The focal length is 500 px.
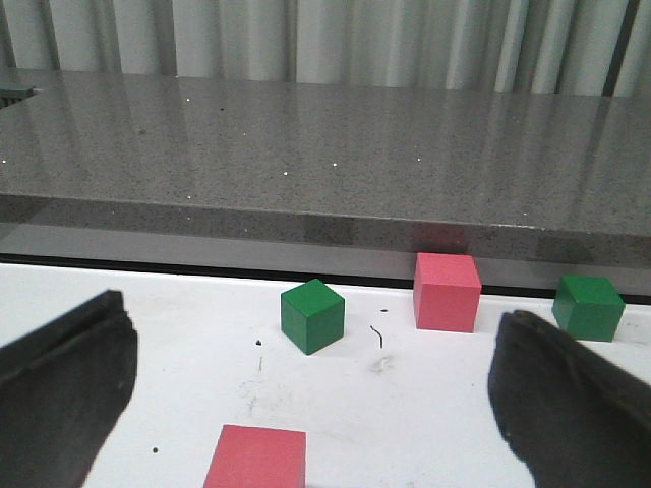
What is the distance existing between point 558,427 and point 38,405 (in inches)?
3.08

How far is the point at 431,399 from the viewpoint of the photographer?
1.491 feet

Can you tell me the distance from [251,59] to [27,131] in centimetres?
50.1

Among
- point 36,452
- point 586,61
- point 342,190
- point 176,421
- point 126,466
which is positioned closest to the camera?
point 36,452

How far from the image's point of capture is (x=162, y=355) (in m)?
0.498

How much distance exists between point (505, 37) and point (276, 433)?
981 millimetres

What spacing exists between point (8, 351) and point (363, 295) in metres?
0.531

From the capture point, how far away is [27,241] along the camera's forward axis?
0.627 m

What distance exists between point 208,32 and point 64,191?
0.640 metres

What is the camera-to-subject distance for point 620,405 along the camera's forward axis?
68 millimetres

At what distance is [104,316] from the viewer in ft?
0.277

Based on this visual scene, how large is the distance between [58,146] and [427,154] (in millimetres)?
544

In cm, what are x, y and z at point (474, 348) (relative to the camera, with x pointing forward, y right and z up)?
(51.4, 15.2, -13.0)

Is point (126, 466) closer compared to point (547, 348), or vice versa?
point (547, 348)

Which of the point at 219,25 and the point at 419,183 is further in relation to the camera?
the point at 219,25

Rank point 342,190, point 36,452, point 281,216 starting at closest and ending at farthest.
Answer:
1. point 36,452
2. point 281,216
3. point 342,190

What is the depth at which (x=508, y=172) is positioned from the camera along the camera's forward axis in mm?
685

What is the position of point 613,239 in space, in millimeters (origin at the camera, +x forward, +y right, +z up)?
(543, 310, -19)

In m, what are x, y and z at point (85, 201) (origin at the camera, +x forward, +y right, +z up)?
(0.589, -0.282, 0.023)

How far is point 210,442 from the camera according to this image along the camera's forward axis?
0.411 m

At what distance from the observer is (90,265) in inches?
25.00

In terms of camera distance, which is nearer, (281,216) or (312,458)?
(312,458)

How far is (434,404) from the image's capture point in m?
0.450
